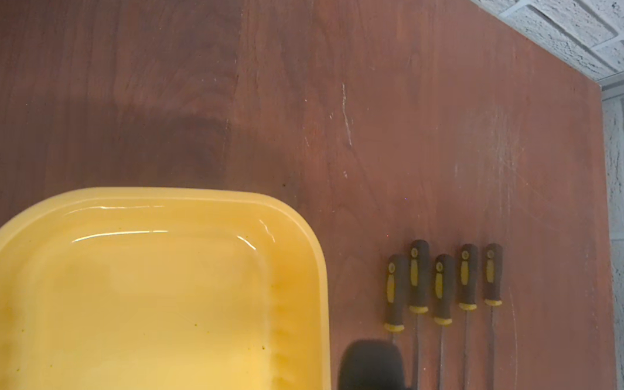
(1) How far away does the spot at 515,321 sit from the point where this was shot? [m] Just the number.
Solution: 0.43
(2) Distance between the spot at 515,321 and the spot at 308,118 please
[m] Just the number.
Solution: 0.32
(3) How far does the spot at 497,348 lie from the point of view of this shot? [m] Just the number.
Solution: 0.41
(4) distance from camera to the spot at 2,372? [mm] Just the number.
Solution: 230
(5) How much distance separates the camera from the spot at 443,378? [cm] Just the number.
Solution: 37
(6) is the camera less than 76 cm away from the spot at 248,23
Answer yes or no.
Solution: yes
